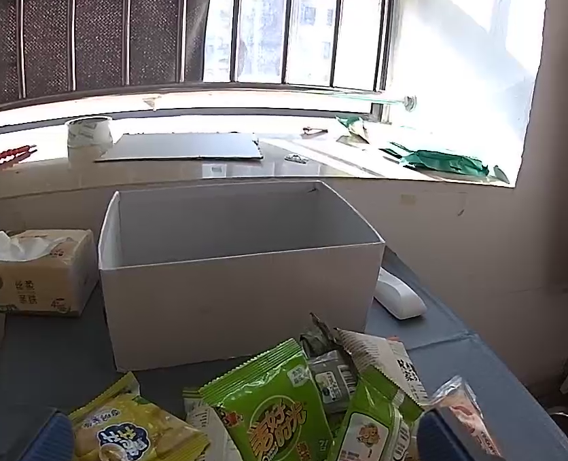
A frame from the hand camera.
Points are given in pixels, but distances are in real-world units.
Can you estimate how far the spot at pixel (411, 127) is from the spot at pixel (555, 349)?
32.7 inches
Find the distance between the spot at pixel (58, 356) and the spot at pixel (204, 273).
7.6 inches
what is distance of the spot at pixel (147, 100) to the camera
36.3 inches
